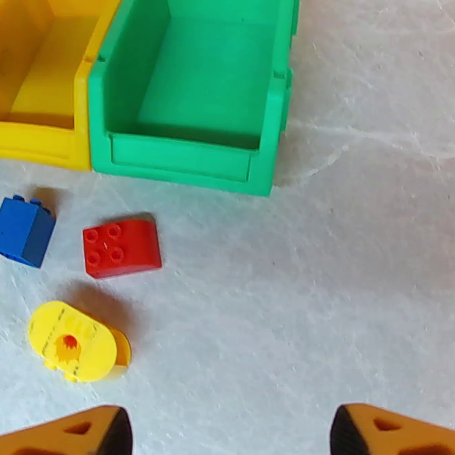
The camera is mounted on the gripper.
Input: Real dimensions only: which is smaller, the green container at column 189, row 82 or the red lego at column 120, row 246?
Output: the red lego
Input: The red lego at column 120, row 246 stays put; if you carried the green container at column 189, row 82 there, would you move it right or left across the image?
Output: left
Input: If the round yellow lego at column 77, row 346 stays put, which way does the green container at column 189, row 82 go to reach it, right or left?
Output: left
